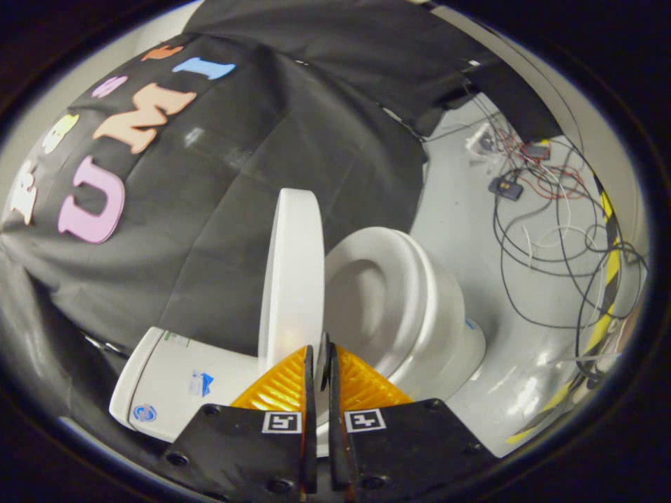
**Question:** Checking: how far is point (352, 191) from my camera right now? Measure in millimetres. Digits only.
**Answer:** 774

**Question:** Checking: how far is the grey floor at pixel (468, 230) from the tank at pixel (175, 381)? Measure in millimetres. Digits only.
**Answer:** 782

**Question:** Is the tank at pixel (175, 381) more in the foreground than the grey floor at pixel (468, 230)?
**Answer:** Yes

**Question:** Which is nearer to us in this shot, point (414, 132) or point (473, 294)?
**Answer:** point (473, 294)

